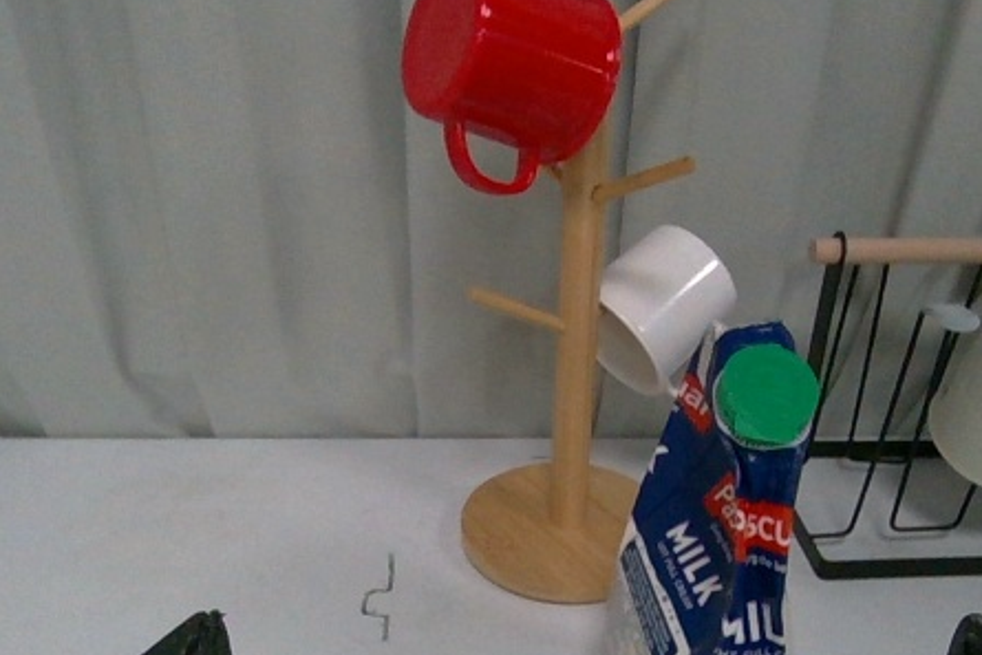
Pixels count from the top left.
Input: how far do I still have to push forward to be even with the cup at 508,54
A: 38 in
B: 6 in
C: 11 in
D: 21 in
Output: C
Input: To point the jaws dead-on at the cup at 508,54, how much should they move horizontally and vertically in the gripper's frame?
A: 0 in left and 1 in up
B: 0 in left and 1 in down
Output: A
